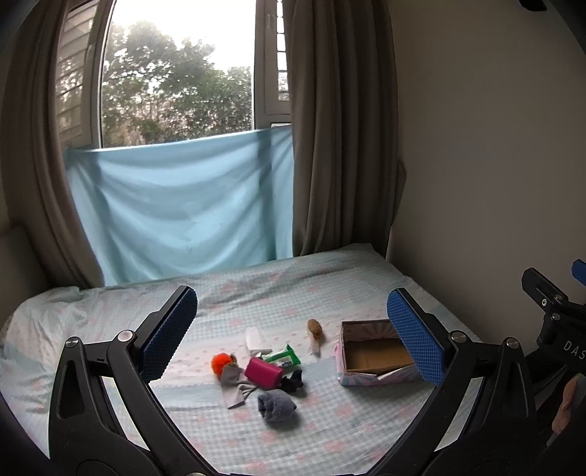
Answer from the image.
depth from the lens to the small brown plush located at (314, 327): Roughly 68.2 cm
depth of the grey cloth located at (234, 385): Roughly 51.3 cm
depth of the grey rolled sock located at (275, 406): Roughly 41.6 cm
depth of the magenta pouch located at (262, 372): Roughly 52.4 cm
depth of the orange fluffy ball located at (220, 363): Roughly 52.9 cm
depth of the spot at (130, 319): Roughly 68.5 cm
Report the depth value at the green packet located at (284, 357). Roughly 58.8 cm
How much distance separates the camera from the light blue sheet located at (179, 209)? Roughly 105.5 cm
